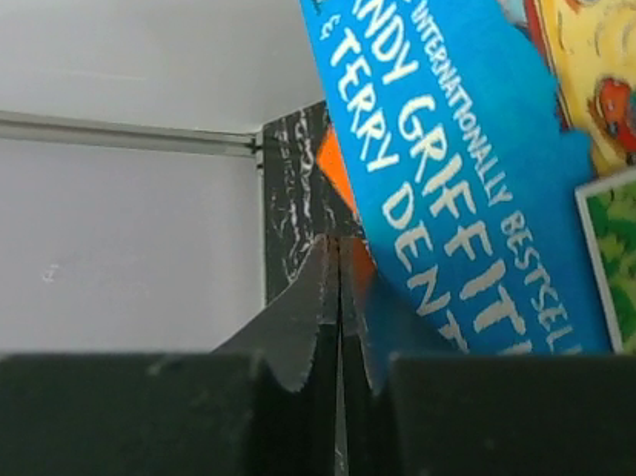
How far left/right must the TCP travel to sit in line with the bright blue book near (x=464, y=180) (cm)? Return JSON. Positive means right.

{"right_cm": 2.5}

